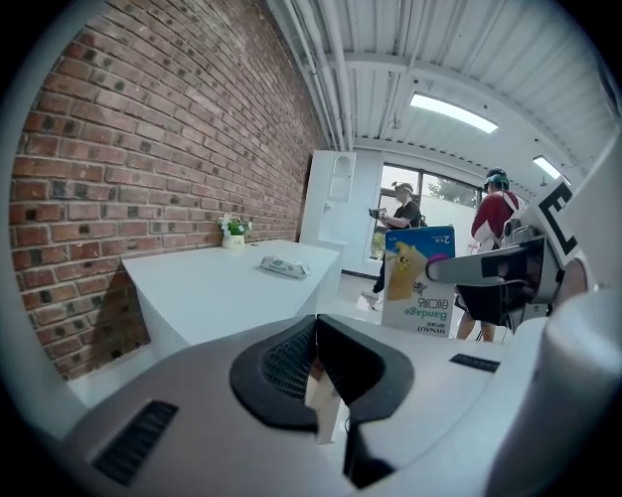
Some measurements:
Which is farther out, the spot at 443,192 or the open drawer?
No open drawer in view, so I can't say.
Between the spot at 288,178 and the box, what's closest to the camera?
Between the spot at 288,178 and the box, the lens is nearest to the box.
